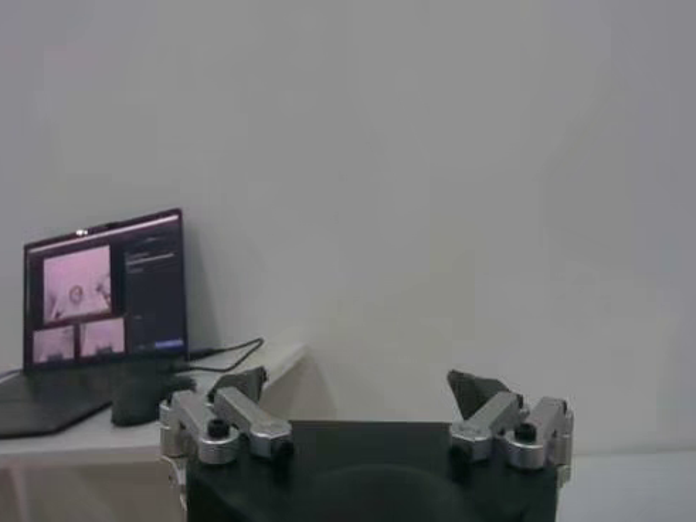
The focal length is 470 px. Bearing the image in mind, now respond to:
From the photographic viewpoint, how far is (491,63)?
2.144 feet

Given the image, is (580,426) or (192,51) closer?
(580,426)

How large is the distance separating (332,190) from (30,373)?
0.66 meters

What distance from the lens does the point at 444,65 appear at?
67.2 cm

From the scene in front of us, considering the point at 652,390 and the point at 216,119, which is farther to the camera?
the point at 216,119

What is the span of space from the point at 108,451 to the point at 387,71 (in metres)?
0.60

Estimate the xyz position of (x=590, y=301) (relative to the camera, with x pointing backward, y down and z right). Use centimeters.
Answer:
(-63.7, 5.5, 33.0)

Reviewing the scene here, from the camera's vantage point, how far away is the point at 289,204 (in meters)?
0.76

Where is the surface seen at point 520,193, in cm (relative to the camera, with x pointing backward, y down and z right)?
(-65.4, -9.4, 24.1)

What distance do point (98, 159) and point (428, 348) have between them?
2.260 ft

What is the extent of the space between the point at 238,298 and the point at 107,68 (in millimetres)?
488

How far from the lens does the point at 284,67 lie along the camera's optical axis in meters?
0.74

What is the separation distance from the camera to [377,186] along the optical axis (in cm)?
71.3

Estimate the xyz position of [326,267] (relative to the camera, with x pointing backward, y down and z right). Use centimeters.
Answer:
(-74.6, 1.0, -3.4)

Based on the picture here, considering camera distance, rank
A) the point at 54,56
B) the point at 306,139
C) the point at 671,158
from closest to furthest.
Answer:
the point at 671,158 < the point at 306,139 < the point at 54,56

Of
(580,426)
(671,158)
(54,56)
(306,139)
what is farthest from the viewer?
(54,56)

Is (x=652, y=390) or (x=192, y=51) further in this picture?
(x=192, y=51)

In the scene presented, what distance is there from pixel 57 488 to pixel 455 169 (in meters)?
1.01

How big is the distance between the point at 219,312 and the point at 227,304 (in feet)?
0.08

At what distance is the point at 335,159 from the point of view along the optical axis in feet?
2.39

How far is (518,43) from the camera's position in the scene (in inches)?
25.25

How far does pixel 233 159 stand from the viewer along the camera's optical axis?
78.1cm

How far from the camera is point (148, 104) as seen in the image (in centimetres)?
82.2
